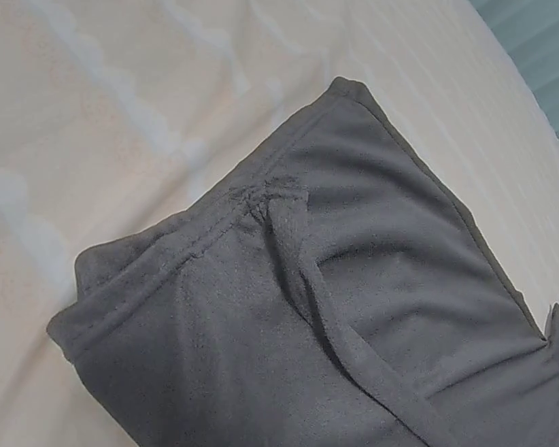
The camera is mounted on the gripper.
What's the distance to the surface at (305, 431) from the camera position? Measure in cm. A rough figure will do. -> It's about 14 centimetres away.
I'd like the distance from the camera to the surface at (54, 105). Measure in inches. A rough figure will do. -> Its depth is about 6 inches.
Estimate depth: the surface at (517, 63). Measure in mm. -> Close to 1250 millimetres.
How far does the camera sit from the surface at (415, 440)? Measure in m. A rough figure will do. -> The depth is 0.18 metres.
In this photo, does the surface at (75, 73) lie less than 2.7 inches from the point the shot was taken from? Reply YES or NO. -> NO
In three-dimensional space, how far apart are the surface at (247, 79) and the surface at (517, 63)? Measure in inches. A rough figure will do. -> Approximately 60 inches.
